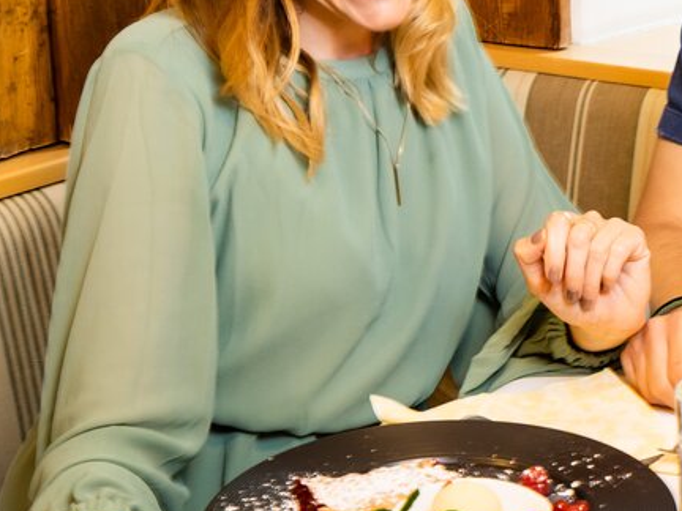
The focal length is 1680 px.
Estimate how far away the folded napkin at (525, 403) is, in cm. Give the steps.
Edges: (370, 397), (675, 451)
True size ≈ 26.0 cm
Size in the image = √((675 - 370)² + (451 - 397)²) = 310 px
Distance = focal length · true size / size in the image = 1680 · 26.0 / 310 = 140.9 cm
